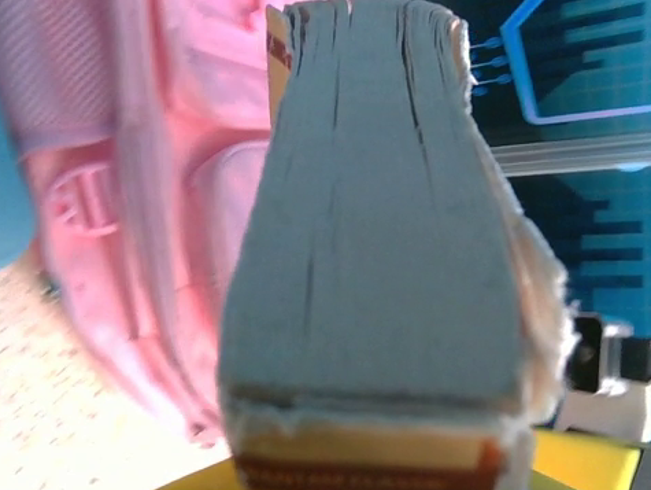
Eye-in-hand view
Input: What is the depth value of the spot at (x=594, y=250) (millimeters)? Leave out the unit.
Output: 794
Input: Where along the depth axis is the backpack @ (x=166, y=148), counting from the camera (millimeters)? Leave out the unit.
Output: 261
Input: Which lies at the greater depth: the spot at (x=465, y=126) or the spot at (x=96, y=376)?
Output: spot at (x=96, y=376)
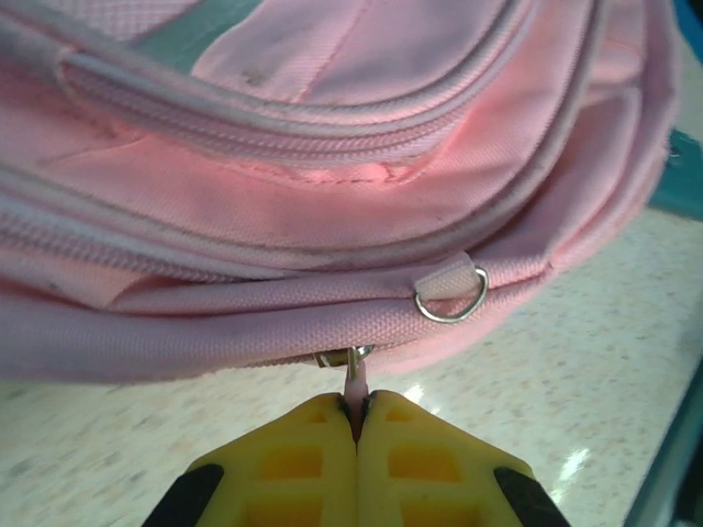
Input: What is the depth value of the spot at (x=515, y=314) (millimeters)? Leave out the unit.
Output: 257
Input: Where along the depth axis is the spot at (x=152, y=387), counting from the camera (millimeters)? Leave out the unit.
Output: 173
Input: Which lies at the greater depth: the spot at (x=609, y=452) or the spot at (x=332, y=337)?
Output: spot at (x=609, y=452)
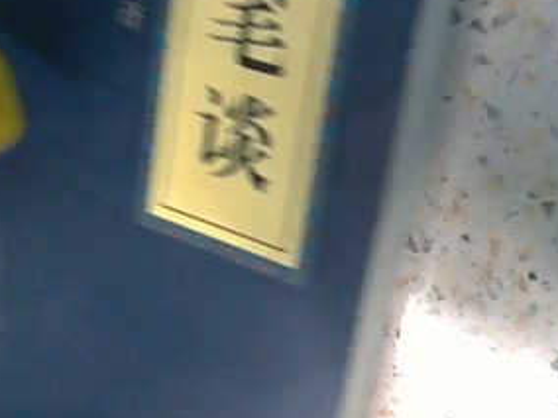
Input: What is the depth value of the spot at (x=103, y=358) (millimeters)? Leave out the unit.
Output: 149
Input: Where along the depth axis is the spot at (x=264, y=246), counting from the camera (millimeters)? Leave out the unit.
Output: 128
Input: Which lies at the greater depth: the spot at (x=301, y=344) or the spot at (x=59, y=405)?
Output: spot at (x=59, y=405)
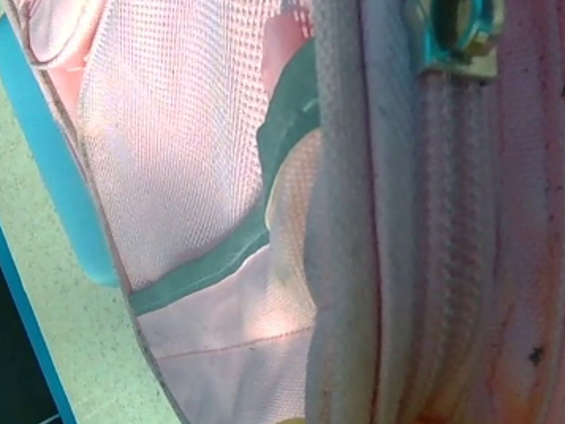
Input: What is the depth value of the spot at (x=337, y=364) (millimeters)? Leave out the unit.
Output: 69
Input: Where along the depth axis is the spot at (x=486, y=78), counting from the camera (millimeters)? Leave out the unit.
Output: 68
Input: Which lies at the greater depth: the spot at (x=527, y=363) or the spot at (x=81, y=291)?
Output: spot at (x=81, y=291)
